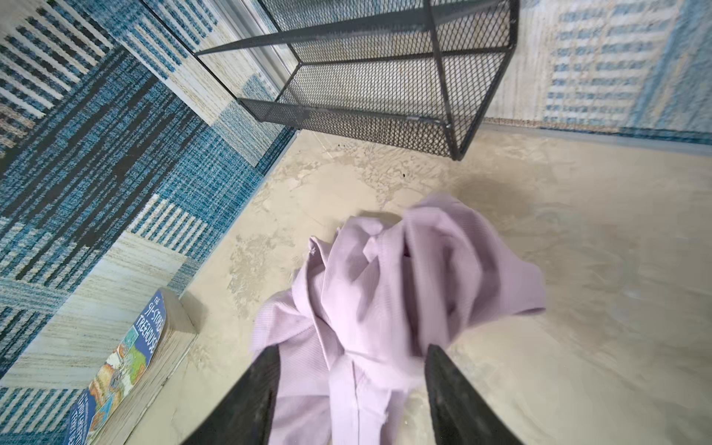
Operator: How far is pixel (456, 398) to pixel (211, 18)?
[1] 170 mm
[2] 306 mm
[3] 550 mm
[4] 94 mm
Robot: 3
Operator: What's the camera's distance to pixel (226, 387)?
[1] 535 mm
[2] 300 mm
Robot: 2
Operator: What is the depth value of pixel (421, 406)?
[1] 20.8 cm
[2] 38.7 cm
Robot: 1
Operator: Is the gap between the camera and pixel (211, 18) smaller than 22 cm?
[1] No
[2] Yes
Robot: 1
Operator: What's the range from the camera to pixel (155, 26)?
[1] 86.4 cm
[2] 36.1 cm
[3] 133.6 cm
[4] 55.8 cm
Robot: 2
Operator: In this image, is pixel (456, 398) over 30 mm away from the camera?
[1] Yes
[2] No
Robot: 1
